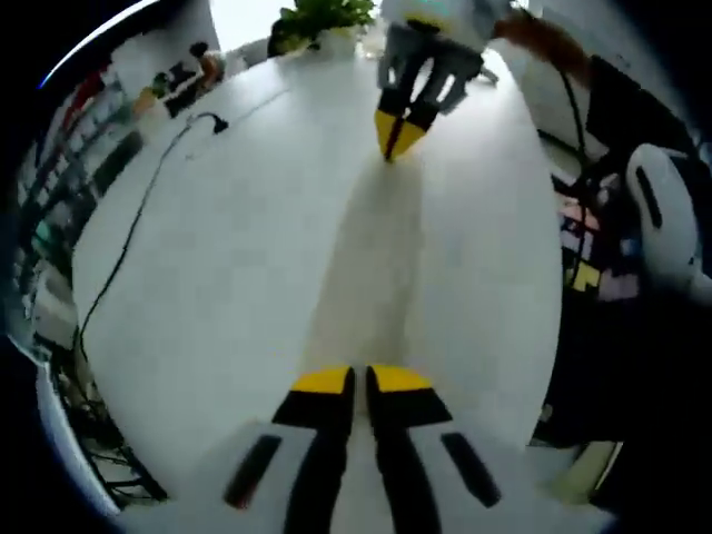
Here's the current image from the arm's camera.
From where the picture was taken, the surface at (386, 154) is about 210 mm away.
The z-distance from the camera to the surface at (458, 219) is 200 mm.
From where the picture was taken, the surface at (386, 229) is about 200 mm away.
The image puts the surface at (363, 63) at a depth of 488 mm.
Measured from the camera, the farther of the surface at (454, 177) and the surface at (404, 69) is the surface at (454, 177).
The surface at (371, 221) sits 206 mm from the camera.
